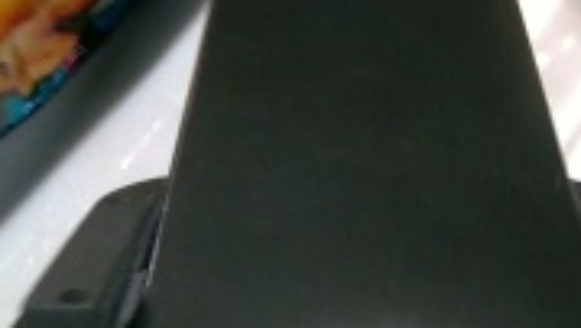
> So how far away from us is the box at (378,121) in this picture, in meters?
~0.093 m
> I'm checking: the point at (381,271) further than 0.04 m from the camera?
yes
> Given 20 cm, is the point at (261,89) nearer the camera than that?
yes
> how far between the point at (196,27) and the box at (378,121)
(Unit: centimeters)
~12.6 cm
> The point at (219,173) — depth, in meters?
~0.087 m
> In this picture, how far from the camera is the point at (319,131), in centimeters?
~9.2 cm
